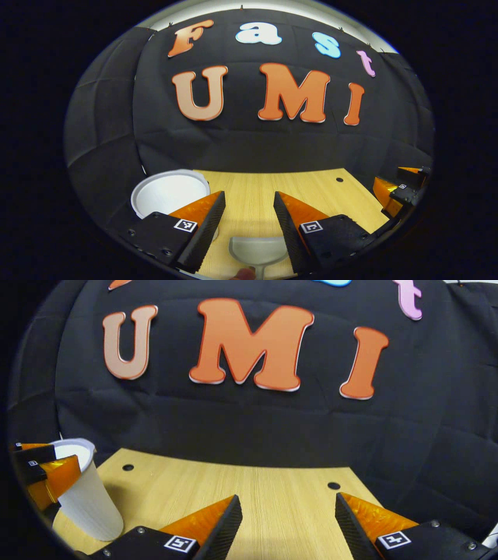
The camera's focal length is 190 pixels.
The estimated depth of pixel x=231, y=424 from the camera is 69.4 centimetres.
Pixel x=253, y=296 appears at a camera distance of 49.5 centimetres.
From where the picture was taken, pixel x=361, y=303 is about 46.5 centimetres away.
